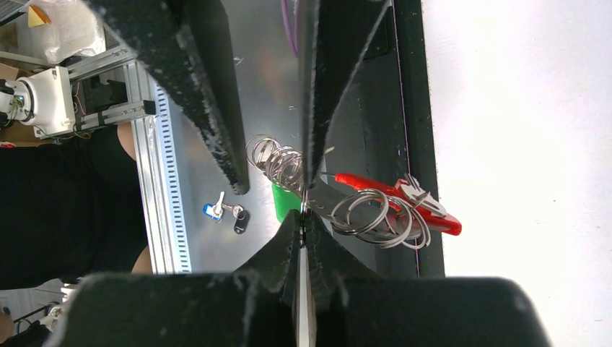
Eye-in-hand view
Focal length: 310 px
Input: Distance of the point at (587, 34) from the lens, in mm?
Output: I'd estimate 354 mm.
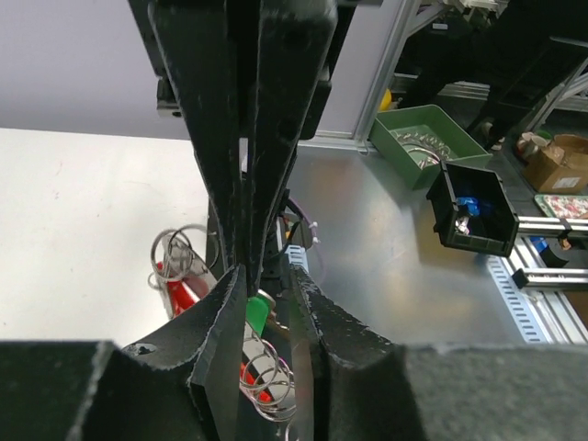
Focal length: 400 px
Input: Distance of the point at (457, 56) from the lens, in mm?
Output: I'd estimate 1820 mm.
